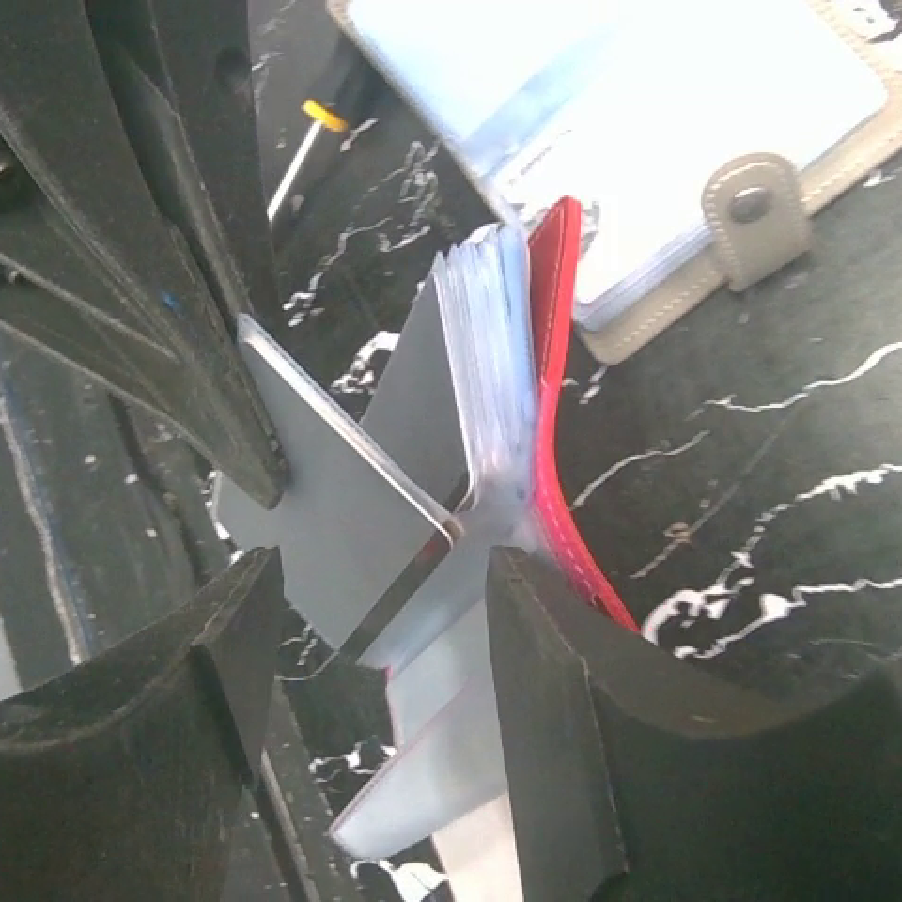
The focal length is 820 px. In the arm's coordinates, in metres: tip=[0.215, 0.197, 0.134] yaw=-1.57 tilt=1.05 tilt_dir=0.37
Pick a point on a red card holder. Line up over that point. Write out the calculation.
Red card holder: pixel (555, 239)
Where the gripper would land: (368, 554)
Gap right in the image ≈ 0.026 m
Gap up in the image ≈ 0.066 m
Image right, in the arm's axes = (cos(yaw), sin(yaw)) = (cos(-1.57), sin(-1.57)) = (0.001, -1.000)
Image up, in the arm's axes = (-sin(yaw), cos(yaw)) = (1.000, 0.001)
Move = gap right × image right + gap up × image up = 0.026 × (0.001, -1.000) + 0.066 × (1.000, 0.001) = (0.066, -0.026) m
Goal = tip + move = (0.215, 0.197) + (0.066, -0.026) = (0.281, 0.171) m
Length of the move = √(0.066² + (-0.026)²) = 0.071 m
Already lined up (within 0.02 m)? 0.071 ≥ 0.02, so no
